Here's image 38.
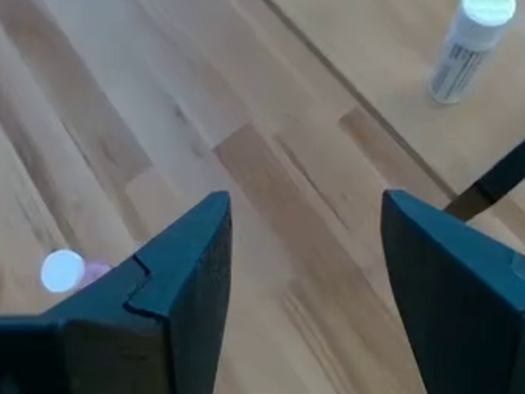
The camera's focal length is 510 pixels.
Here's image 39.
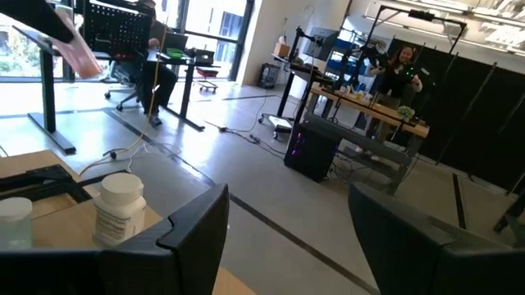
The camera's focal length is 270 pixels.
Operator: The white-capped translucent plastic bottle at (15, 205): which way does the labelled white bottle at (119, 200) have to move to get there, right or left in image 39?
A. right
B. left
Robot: B
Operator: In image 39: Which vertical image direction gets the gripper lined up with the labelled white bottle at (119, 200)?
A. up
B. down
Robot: B
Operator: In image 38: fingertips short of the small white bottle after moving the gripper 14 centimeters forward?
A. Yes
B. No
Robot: B
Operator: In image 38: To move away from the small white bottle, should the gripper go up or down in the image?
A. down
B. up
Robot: A
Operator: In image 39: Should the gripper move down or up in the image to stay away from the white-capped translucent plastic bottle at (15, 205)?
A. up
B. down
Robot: A
